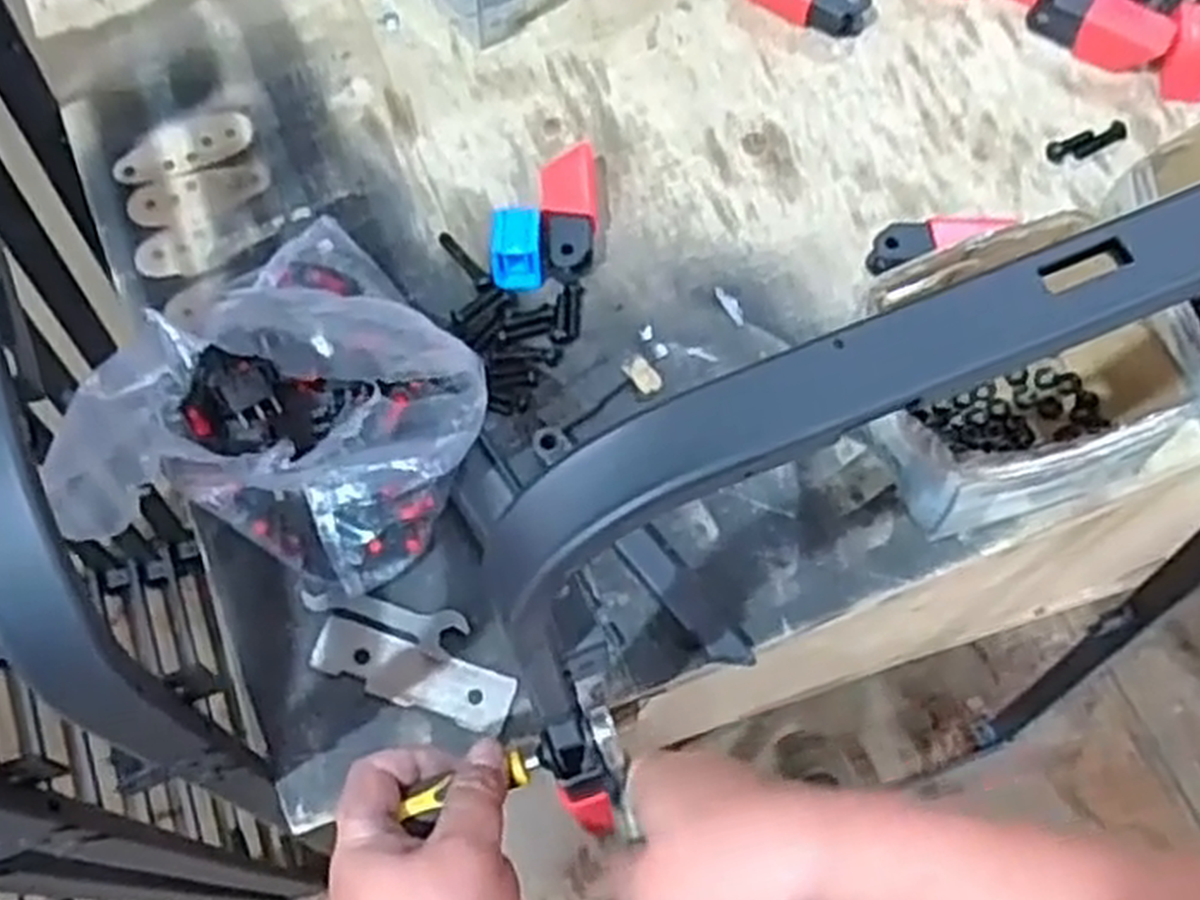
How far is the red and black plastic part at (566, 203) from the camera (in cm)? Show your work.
Edge pixels: (567, 148), (574, 282)
Physical size ≈ 8.4 cm
Size in the image = √((574 - 567)² + (282 - 148)²) = 134 px
Focal length ≈ 1100 px
Depth = focal length × physical size / size in the image = 1100 × 8.4 / 134 = 69.0 cm
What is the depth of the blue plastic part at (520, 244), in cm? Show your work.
Edge pixels: (512, 206), (518, 293)
Physical size ≈ 5.4 cm
Size in the image = √((518 - 512)² + (293 - 206)²) = 87 px
Depth = focal length × physical size / size in the image = 1100 × 5.4 / 87 = 68.3 cm
